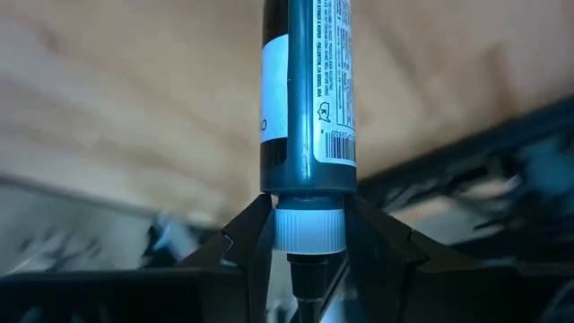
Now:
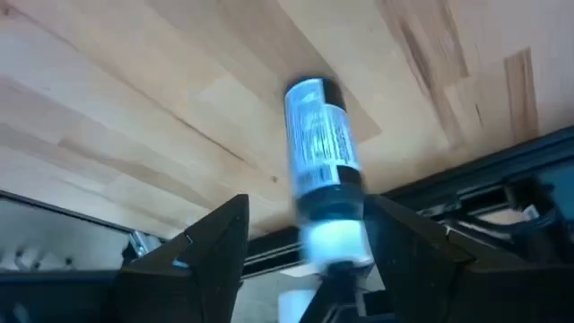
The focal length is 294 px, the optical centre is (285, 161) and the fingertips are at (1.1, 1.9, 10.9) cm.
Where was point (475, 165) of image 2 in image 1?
[462, 144]
